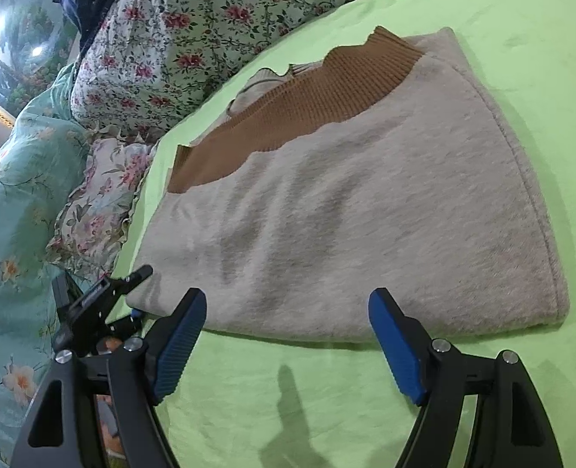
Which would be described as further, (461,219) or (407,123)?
(407,123)

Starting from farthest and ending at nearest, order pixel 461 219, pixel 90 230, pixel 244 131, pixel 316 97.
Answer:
pixel 90 230 → pixel 244 131 → pixel 316 97 → pixel 461 219

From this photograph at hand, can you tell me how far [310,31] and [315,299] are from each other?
1.347ft

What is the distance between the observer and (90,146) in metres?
0.595

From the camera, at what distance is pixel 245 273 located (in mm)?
208

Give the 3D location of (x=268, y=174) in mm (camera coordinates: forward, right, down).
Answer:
(225, -17, -52)

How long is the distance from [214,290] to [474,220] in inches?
8.20

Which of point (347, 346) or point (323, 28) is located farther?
point (323, 28)

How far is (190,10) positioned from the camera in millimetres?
324

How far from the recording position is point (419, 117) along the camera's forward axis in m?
0.156

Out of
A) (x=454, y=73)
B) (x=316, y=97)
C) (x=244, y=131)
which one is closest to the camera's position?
(x=454, y=73)

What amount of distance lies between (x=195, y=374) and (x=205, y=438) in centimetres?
6.8

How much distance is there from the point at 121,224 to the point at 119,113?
30.3 cm

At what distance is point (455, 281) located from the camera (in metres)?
0.113

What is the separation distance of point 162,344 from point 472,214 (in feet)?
0.500

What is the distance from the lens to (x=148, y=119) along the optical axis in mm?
584

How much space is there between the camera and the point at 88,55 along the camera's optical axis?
40.7 cm

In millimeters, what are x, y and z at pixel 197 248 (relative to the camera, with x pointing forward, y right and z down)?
(263, -93, 16)

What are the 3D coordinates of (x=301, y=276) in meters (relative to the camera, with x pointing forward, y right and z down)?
(0.179, 0.009, 0.029)

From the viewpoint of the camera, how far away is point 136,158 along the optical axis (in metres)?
0.603

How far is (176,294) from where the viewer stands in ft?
0.886

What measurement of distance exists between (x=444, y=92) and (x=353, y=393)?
210mm
